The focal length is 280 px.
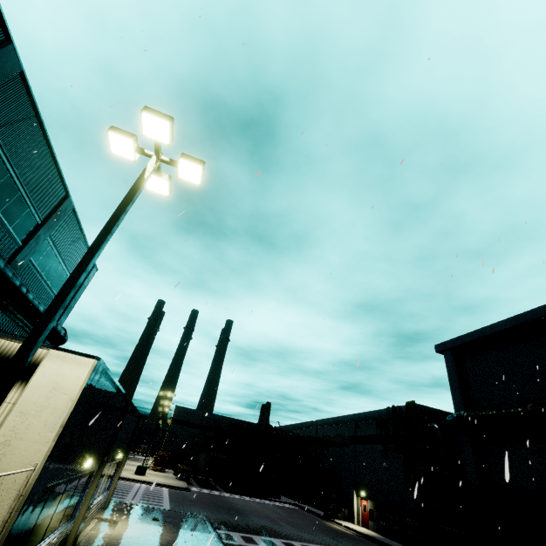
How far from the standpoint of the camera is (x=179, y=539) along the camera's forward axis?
45.1 ft

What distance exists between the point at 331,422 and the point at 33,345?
43817mm

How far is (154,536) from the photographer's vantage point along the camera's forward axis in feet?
44.0

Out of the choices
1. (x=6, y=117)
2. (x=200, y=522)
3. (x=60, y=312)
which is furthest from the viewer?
(x=200, y=522)

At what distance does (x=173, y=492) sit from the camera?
29.7 meters

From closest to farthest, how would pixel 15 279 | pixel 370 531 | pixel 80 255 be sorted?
pixel 15 279 → pixel 80 255 → pixel 370 531

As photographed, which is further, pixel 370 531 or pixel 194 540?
pixel 370 531

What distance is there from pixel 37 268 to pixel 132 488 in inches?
924

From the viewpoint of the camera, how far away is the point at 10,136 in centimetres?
1184

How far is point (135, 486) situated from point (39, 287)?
78.9 feet

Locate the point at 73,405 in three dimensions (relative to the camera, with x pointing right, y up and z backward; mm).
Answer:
(-4064, -2691, -5697)

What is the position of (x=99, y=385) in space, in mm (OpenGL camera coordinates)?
(-4837, -3126, -7803)

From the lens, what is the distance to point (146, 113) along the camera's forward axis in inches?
250

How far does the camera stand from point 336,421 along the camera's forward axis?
1567 inches

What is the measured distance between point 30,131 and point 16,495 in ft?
48.3

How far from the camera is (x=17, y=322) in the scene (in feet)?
53.3

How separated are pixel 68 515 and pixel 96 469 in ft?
5.10

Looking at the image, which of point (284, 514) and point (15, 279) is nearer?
point (15, 279)

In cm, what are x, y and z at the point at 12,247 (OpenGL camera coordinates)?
(-1313, 131, -1402)

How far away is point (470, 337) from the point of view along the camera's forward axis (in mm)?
23872

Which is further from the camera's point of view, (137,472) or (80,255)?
(137,472)

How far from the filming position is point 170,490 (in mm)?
30565

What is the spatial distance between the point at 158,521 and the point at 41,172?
20344mm
